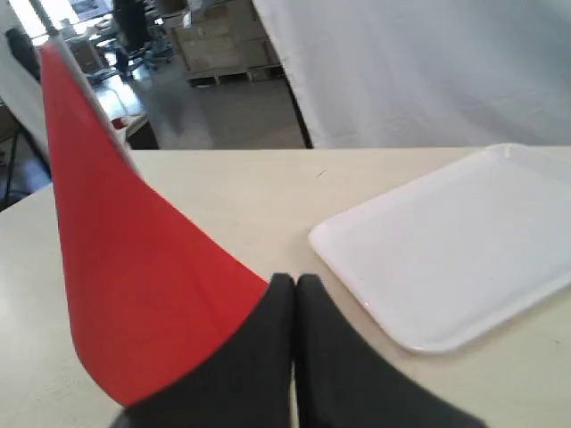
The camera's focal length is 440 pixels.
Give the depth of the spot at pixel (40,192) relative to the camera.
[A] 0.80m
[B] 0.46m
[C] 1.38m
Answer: [A]
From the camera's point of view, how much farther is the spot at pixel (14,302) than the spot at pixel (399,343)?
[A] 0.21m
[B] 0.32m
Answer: [A]
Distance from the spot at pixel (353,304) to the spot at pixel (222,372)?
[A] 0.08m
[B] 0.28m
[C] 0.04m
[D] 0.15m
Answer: [B]
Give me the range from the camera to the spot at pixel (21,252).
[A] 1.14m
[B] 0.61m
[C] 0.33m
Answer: [B]
